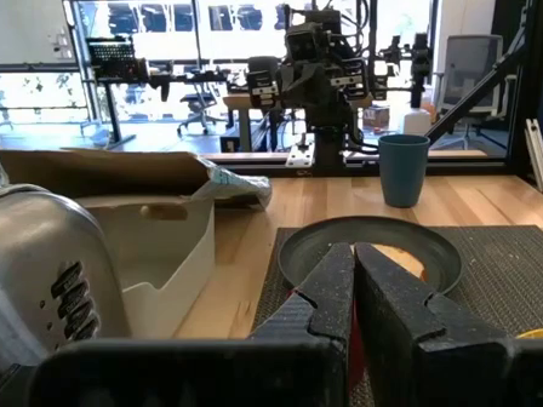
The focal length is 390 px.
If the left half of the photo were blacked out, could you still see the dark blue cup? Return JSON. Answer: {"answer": "yes"}
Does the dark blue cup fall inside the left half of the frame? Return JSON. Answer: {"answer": "no"}
